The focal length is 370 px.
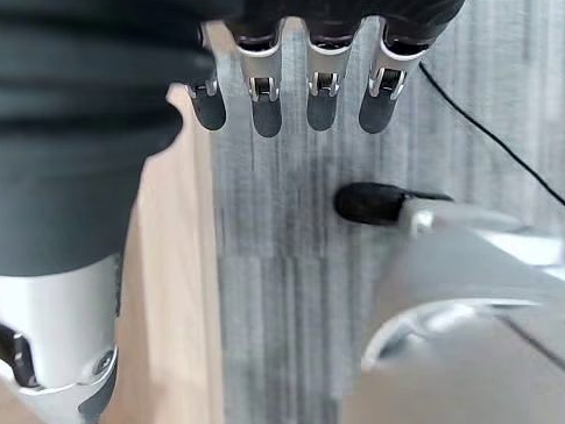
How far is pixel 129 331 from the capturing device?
64.5 centimetres

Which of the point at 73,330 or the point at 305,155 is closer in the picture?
the point at 73,330

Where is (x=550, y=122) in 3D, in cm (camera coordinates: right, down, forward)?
(38.0, -12.7, 56.1)

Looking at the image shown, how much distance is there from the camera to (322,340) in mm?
651

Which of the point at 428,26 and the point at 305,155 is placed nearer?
the point at 428,26

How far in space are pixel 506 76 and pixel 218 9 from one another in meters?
0.622

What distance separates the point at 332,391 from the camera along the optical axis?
2.155ft

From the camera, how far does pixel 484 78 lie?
56.7cm

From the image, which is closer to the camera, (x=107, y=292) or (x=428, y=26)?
(x=107, y=292)

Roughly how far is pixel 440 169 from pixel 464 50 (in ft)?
0.576

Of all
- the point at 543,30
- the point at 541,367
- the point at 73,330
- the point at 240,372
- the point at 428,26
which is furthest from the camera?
the point at 240,372

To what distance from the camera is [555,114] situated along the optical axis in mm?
559

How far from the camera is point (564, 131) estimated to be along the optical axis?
0.560 metres

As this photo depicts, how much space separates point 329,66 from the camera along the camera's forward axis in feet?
0.493

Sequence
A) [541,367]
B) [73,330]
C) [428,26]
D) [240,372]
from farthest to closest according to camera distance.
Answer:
[240,372], [541,367], [428,26], [73,330]

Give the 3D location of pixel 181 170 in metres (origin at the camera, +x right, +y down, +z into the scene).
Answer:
(-0.170, -0.069, 0.602)

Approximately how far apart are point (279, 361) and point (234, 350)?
84 millimetres

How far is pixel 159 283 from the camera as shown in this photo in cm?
62.8

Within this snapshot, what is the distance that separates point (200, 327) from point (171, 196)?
0.759 ft

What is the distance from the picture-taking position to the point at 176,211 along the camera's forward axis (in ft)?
2.003

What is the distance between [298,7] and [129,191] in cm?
5.4

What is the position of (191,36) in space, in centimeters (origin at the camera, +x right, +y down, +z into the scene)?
(-1.6, -3.0, 6.1)

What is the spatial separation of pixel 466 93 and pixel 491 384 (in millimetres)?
558
